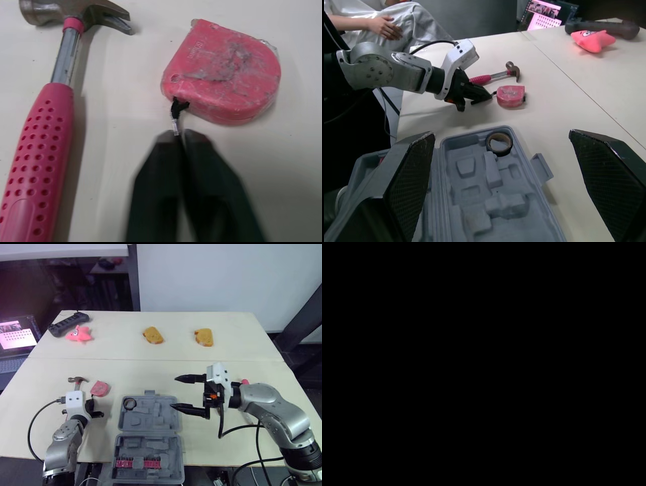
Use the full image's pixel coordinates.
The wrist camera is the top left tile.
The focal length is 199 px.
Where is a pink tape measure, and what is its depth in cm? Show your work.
Pixel: (224, 76)
Opposite edges: (172, 57), (275, 95)
Size in pixels = √((275 − 172)² + (95 − 57)²) = 110 px
True size ≈ 5.6 cm
Distance from the camera = focal length × true size ÷ size in pixels = 199 × 5.6 ÷ 110 = 10.1 cm
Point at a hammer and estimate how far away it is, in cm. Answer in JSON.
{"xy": [44, 146], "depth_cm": 8.6}
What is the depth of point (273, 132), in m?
0.104
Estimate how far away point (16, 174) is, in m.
0.079
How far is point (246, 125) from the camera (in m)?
0.105
